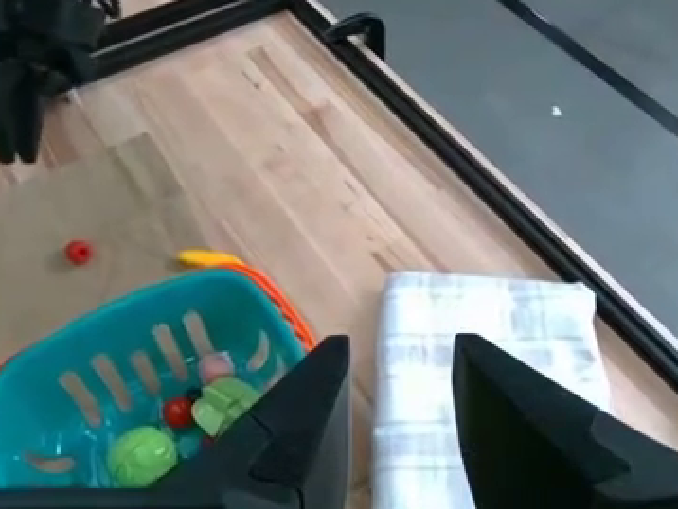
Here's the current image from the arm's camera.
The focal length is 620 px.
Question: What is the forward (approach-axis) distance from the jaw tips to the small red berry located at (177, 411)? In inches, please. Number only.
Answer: 13.0

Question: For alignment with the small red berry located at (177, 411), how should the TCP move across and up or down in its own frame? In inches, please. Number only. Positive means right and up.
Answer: (-6.1, -9.5)

